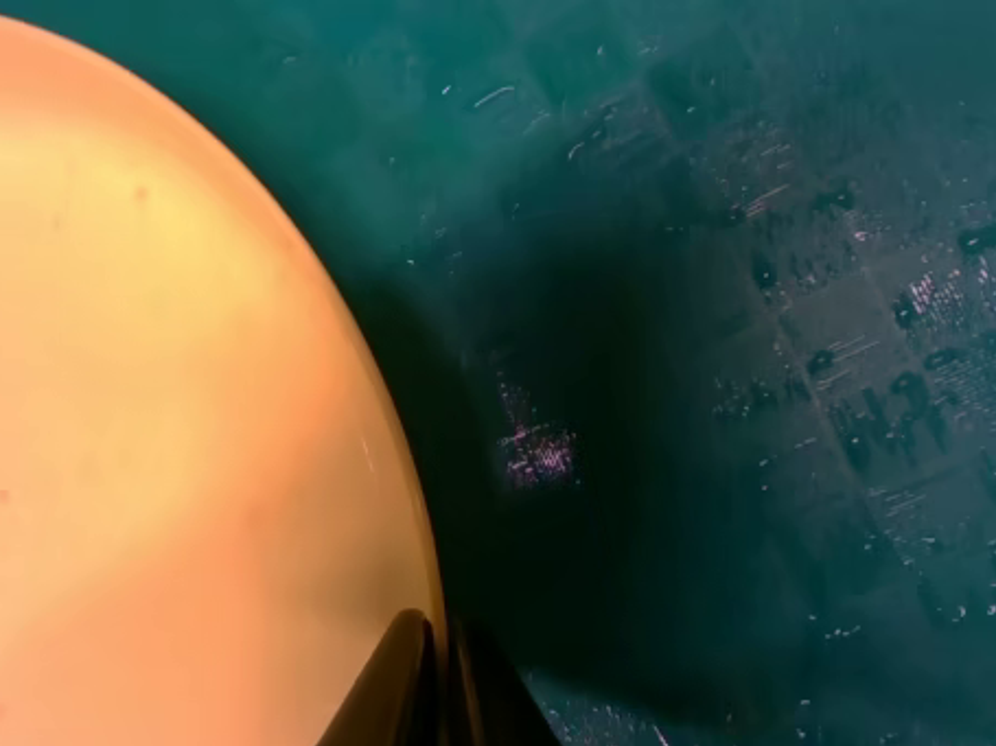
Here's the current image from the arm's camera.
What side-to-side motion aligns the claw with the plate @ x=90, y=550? left: 5.5 centimetres
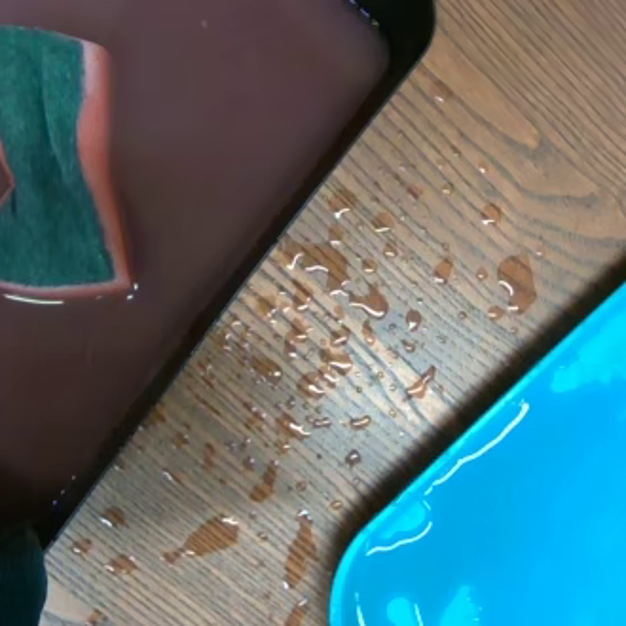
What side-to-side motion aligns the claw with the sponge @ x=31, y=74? left: 10.7 centimetres
